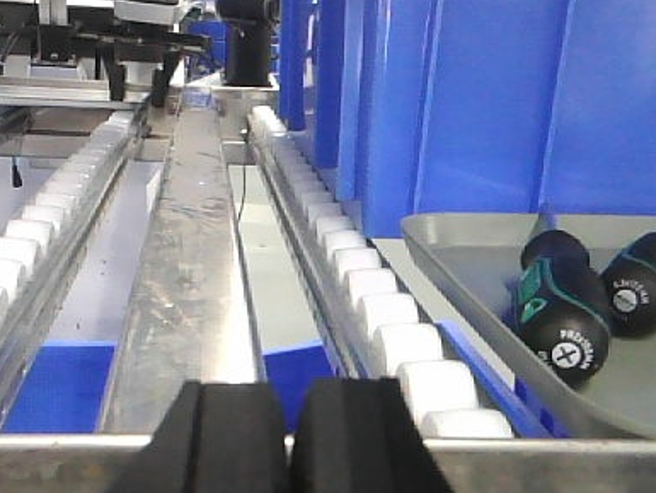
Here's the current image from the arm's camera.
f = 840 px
Can you tell if the spot at pixel (351, 314) is closer to the camera than the spot at pixel (218, 7)?

yes

How far away does the spot at pixel (385, 355) sit from the point where this was shot, in millimeters? Leave out the unit.

308

Need depth of the spot at pixel (249, 417) from the camera. Measure in millimeters. Leave out the unit.

102

Along the viewing direction, how far away is the spot at pixel (488, 33), in millimeters? Leave out the unit.

418

What is the distance between the camera and the spot at pixel (389, 278), in millimeters? Leave out the unit.

375

